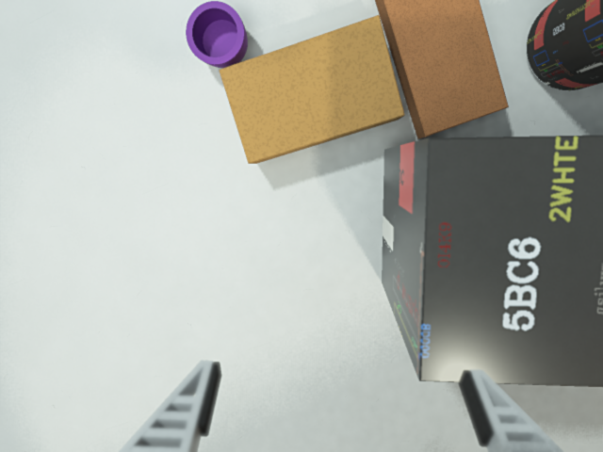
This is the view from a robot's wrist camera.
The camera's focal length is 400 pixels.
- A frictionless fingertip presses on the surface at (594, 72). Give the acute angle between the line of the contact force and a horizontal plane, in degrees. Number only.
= 0
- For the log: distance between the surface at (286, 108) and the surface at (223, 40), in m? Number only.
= 0.08
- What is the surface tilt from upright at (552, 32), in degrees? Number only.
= 0
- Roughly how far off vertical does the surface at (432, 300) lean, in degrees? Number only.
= 90
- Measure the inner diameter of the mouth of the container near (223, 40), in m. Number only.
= 0.03
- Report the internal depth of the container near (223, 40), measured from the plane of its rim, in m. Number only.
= 0.02
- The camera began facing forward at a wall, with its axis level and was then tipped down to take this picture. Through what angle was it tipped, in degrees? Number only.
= 80
